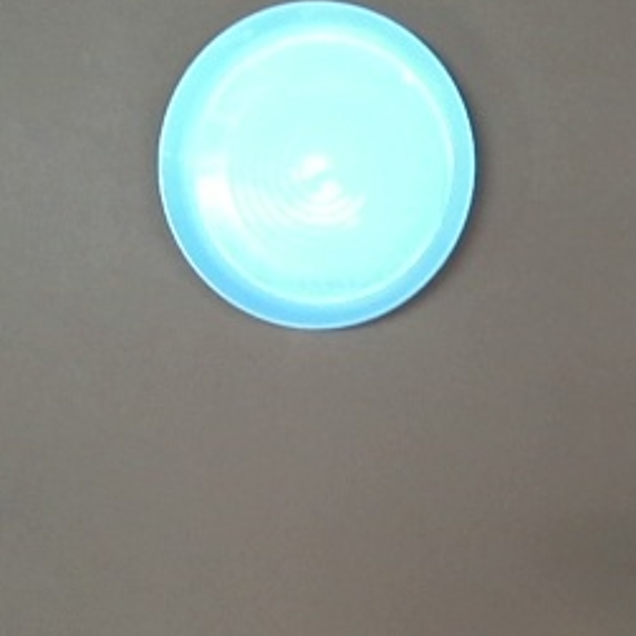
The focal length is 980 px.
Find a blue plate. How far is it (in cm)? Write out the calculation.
Location: (319, 132)
Edges: (316, 1), (316, 326)
Span in the image = 326 - 1 = 325 px
True span ~ 18.5 cm
Depth = focal length * true span / span in the image = 980 * 18.5 / 325 = 55.8 cm
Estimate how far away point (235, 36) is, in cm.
56.1
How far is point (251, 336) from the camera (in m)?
0.599
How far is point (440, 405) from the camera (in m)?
0.596
